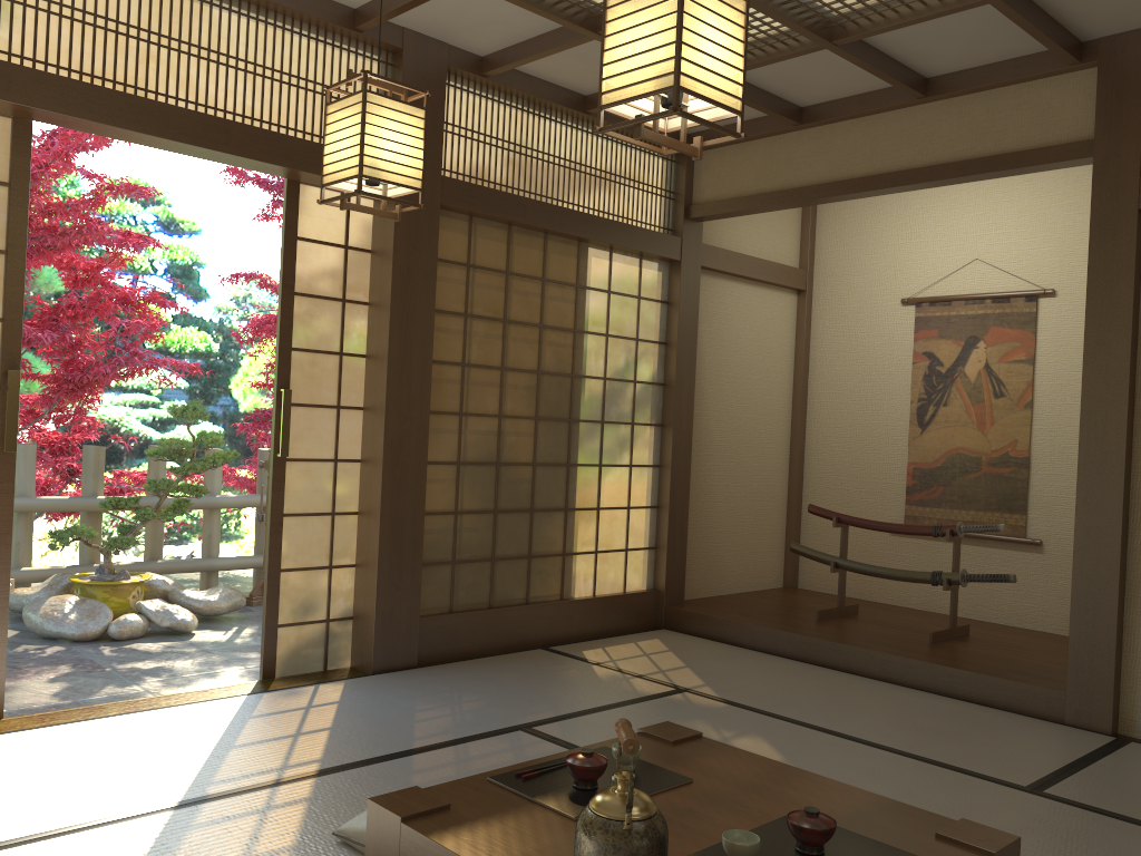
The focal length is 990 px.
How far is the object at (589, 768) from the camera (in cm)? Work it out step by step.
Opposite edges: (565, 761), (608, 761)
True span ≈ 10.0 cm
Span in pixels = 608 − 565 = 43 px
Distance = focal length × true span ÷ span in pixels = 990 × 10.0 ÷ 43 = 230.2 cm
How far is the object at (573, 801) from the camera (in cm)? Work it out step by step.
Opposite edges: (488, 778), (690, 782)
True span ≈ 48.3 cm
Span in pixels = √((690 − 488)² + (782 − 778)²) = 202 px
Distance = focal length × true span ÷ span in pixels = 990 × 48.3 ÷ 202 = 236.7 cm
